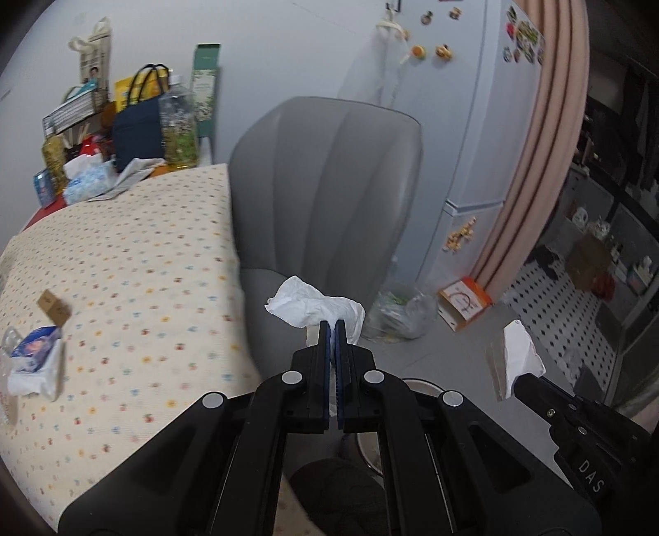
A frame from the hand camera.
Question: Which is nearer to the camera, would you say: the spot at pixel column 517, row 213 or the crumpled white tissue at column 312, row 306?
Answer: the crumpled white tissue at column 312, row 306

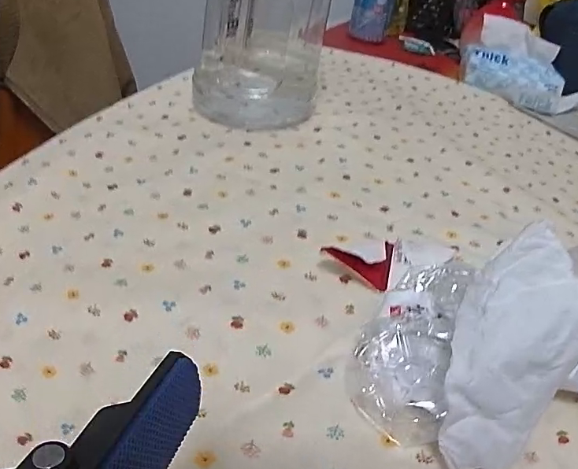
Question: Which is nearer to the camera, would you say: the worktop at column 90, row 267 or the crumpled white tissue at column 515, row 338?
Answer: the crumpled white tissue

